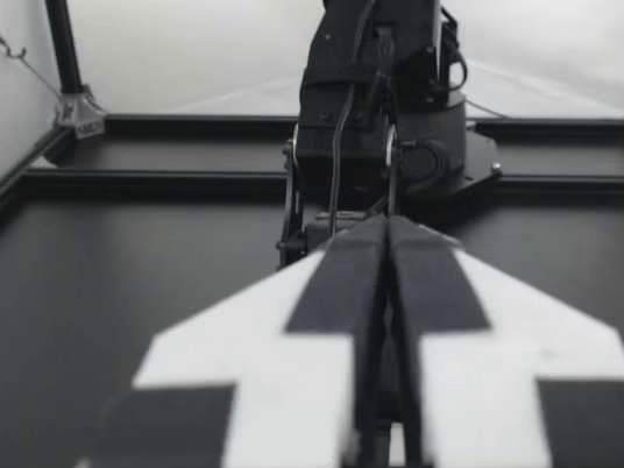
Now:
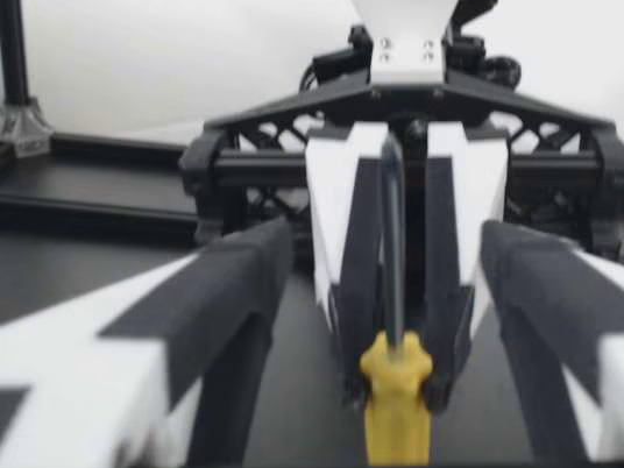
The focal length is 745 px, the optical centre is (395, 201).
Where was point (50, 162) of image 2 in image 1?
[108, 140]
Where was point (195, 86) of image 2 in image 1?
[224, 61]
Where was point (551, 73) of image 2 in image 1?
[546, 18]
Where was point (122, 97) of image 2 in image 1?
[162, 77]
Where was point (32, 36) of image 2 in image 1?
[78, 30]
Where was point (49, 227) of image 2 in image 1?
[117, 194]
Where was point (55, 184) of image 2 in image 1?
[115, 158]
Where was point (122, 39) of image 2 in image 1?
[157, 25]
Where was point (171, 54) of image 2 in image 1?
[201, 34]
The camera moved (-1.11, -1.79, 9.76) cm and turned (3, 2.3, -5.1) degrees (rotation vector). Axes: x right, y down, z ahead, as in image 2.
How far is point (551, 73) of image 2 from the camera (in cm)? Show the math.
Match in image 1: (546, 18)
Lens distortion: small
With the camera's turn undone = (546, 18) rotated by (-3, -2.3, 5.1) degrees = (527, 73)
Parallax in x = 527 - 551 = -24 px
Pixels from centre = 527 - 395 = 132 px
Depth = (focal length * move right - pixels from centre * move ahead) / parallax = (745 * (-1.11) - 132 * 9.76) / (-24) = (-826.95 - 1288.32) / (-24) = -2115.27 / (-24) = 88.1 cm
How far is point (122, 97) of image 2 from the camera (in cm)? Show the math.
Match in image 1: (162, 77)
Lens distortion: small
With the camera's turn undone = (162, 77) rotated by (-3, -2.3, 5.1) degrees = (141, 94)
Parallax in x = 141 - 122 = 19 px
Pixels from centre = 141 - 395 = -254 px
Depth = (focal length * move right - pixels from centre * move ahead) / parallax = (745 * (-1.11) - (-254) * 9.76) / 19 = (-826.95 - (-2479.04)) / 19 = 1652.09 / 19 = 87.0 cm
